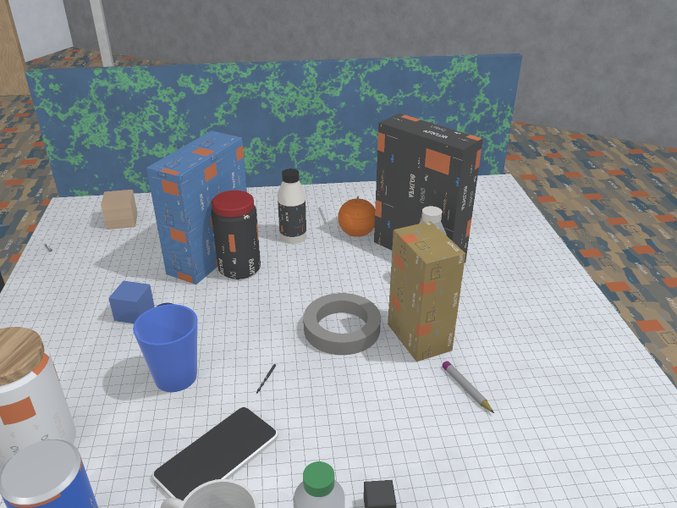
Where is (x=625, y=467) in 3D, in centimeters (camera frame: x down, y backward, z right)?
(25.0, -73.1, 33.6)

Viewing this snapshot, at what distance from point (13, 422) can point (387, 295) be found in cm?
55.4

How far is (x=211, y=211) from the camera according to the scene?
996mm

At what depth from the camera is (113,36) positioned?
164.92 inches

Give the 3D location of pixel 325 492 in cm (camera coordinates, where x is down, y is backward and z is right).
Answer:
(22.1, -58.2, -1.2)

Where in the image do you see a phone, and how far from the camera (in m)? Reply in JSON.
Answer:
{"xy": [216, 453], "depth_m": 0.737}

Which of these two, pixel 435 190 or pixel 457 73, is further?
pixel 457 73

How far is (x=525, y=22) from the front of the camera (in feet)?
9.827

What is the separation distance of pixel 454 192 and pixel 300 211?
0.918 feet

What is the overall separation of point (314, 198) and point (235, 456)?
0.647 meters

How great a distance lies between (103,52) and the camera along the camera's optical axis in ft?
8.833

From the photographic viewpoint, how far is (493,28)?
10.088 feet

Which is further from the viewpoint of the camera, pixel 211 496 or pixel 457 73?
pixel 457 73

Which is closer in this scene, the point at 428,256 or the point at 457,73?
the point at 428,256

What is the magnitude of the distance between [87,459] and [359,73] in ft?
2.885

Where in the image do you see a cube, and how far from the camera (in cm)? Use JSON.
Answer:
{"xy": [130, 301], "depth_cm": 92.0}

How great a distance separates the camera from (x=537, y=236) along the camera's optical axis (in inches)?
45.41

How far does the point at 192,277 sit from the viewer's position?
1021mm

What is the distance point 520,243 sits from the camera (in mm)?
1134
